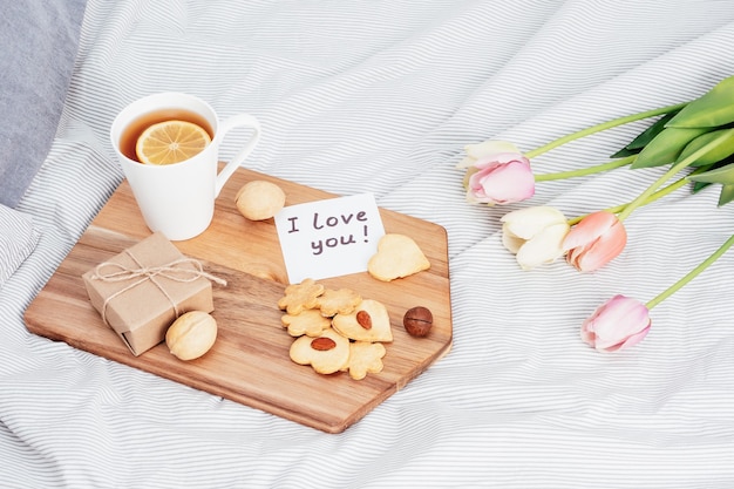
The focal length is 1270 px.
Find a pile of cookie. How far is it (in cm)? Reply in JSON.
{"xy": [335, 328], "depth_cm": 101.0}
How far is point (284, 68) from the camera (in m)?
1.244
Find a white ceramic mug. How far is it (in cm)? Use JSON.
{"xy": [185, 178], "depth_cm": 101.2}
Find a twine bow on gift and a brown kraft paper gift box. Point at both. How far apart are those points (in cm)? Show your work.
Twine bow on gift: pixel (151, 276), depth ≈ 98.1 cm
Brown kraft paper gift box: pixel (148, 291), depth ≈ 97.6 cm
Gap in the image plane ≈ 1.2 cm
Depth gap = 98.1 − 97.6 = 0.5 cm
Total distance = √(gap in the image plane² + depth gap²) = √(1.2² + 0.5²) = 1.3 cm
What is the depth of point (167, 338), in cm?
98.6
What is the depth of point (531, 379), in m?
1.016
